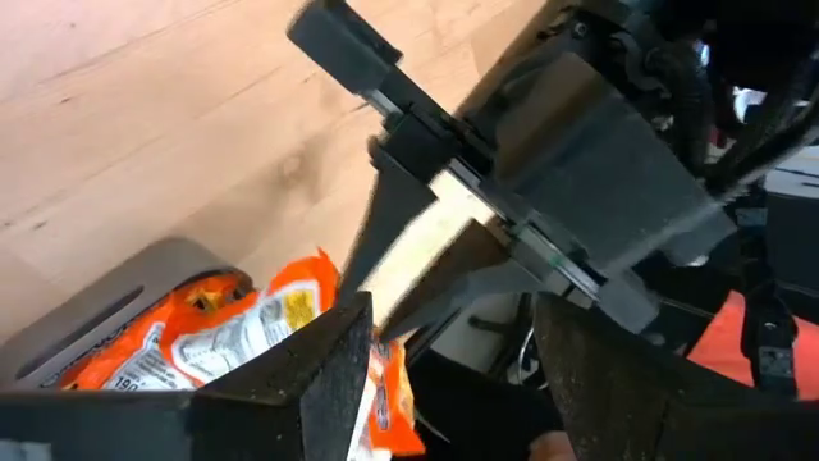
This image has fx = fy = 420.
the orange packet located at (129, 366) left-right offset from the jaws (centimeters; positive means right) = -15.6
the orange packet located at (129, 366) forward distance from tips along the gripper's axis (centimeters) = 7.8
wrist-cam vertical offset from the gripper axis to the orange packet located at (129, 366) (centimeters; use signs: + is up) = -8.0
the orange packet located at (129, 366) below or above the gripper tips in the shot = below
